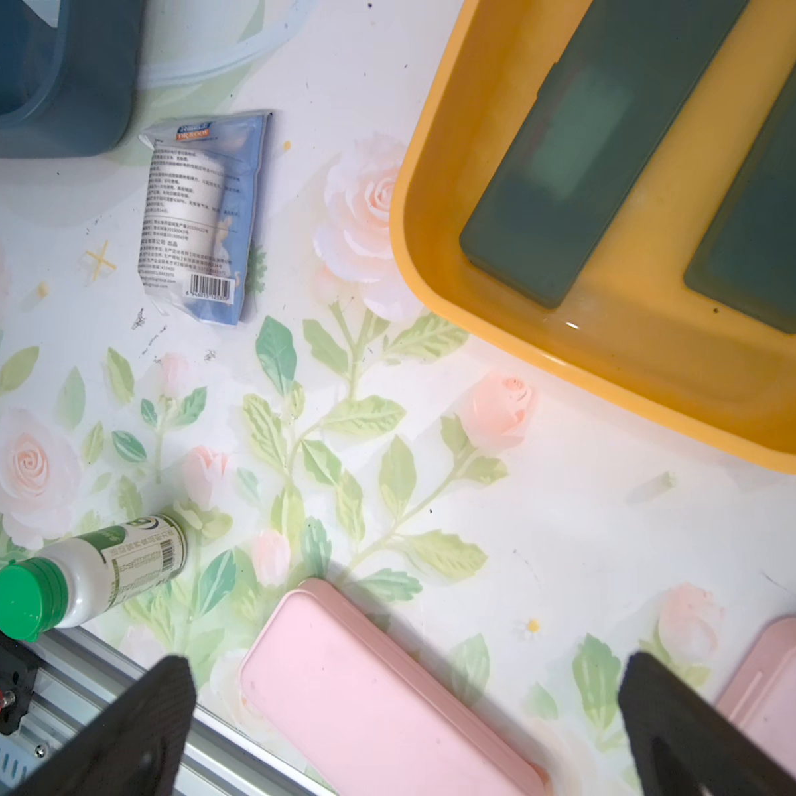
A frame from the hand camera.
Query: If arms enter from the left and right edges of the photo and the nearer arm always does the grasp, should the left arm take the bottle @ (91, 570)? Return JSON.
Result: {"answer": "yes"}
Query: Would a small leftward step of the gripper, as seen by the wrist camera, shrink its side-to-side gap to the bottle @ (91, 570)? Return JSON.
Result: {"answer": "yes"}
